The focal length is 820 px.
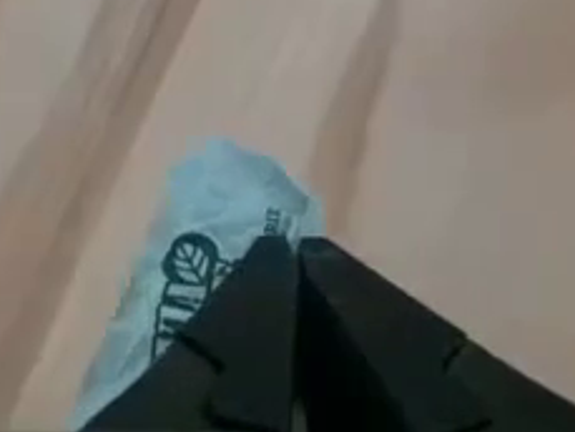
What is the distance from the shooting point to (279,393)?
6.7 cm

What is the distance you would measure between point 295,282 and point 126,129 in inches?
3.40

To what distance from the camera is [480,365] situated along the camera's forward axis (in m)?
0.07

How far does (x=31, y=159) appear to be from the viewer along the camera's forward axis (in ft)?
0.53

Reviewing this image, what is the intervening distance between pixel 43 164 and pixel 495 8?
0.11 m

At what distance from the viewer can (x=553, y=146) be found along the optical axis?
17.6 centimetres

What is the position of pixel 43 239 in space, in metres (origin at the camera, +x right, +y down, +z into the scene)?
(-0.046, 0.005, 0.152)

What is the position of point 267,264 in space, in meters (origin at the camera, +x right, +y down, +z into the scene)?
(-0.003, 0.006, 0.097)

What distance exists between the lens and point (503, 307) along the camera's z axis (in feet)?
0.51

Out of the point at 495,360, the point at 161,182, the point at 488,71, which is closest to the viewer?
the point at 495,360

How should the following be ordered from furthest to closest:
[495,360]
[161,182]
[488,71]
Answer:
[488,71] → [161,182] → [495,360]

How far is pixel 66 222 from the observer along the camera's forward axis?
0.508ft

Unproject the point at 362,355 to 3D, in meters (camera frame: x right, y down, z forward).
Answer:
(0.007, 0.012, 0.076)

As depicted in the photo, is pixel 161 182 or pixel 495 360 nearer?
pixel 495 360

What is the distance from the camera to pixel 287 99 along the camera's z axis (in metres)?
0.17

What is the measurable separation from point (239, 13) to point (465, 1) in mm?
55

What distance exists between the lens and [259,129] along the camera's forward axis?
17.1cm

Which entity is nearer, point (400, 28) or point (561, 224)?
point (561, 224)

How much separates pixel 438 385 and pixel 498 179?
10.7 cm

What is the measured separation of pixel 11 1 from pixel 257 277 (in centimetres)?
12.4

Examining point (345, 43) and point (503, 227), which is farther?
point (345, 43)

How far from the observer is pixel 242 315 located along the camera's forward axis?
0.08 meters

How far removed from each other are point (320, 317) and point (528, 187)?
9.5 cm
